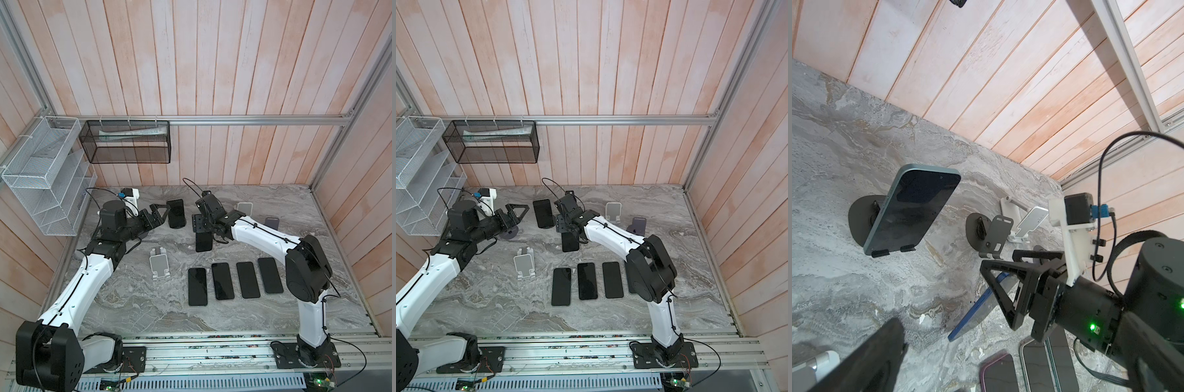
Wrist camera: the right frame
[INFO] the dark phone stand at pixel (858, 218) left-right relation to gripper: Left
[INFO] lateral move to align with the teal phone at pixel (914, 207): 0.109 meters left
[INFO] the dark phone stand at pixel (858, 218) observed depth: 0.309 meters
